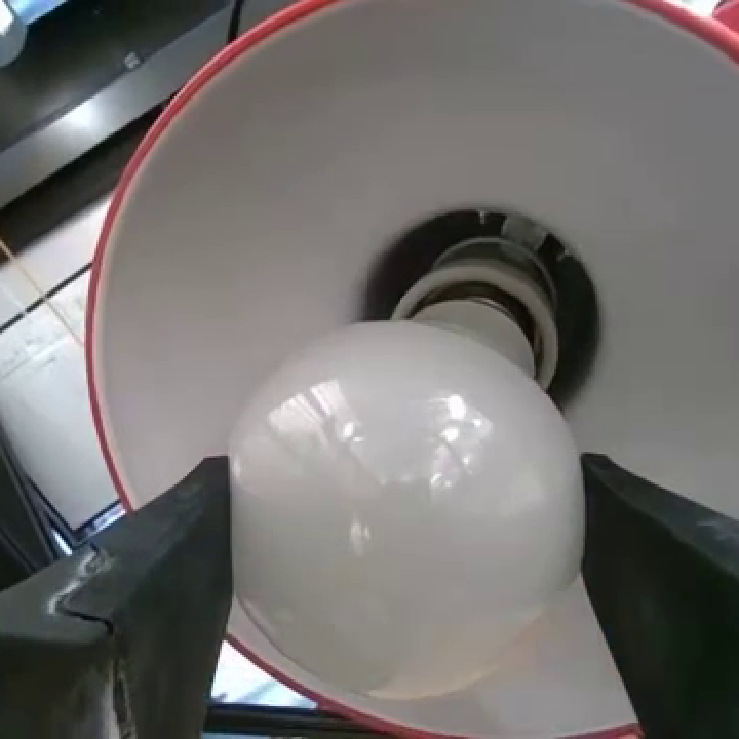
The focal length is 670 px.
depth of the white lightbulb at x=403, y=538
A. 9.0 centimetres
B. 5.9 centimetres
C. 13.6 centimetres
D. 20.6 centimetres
A.
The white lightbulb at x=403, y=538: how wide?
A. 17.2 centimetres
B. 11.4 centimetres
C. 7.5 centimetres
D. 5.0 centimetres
D.
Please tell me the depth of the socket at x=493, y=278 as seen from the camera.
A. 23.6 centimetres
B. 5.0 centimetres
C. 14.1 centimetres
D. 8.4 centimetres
C.
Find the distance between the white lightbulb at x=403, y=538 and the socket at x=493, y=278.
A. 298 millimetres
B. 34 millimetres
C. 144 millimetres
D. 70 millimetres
D.
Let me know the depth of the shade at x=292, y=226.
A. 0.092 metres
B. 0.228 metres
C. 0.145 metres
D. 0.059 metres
C.
